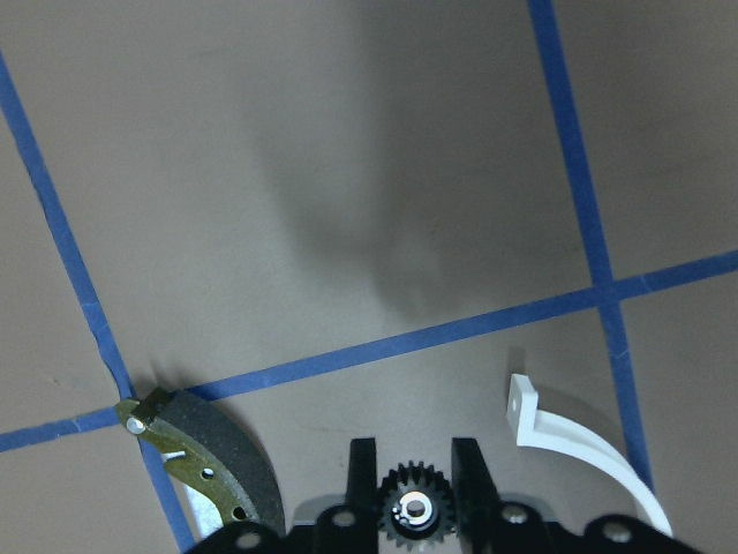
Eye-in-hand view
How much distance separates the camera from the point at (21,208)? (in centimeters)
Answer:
~25.1 cm
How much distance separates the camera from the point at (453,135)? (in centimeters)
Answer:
~24.0 cm
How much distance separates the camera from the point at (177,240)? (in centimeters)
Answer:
~25.2 cm
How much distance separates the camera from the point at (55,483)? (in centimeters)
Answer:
~28.1 cm
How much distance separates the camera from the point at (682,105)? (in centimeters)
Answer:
~23.5 cm
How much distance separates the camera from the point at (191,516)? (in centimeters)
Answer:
~28.2 cm
